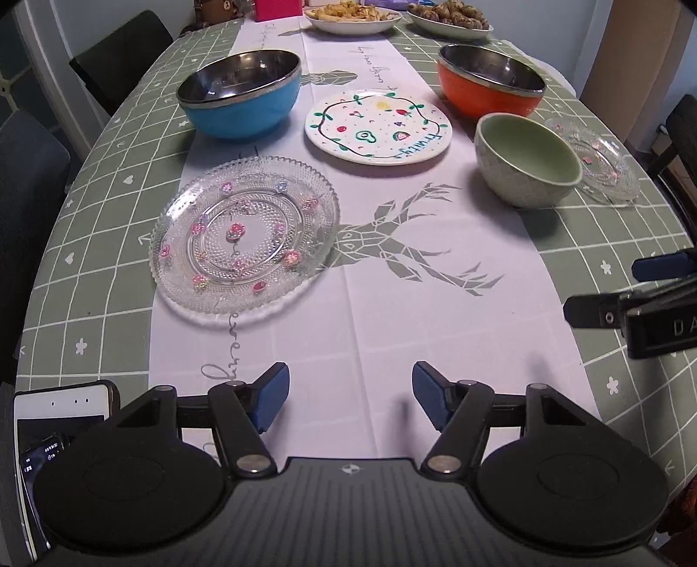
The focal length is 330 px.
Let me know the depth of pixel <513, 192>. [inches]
8.7 inches
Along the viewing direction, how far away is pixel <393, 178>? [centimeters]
27.2 centimeters
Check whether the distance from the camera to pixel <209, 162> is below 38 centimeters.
yes
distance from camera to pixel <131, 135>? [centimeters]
33.6 centimeters
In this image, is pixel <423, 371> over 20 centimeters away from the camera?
no
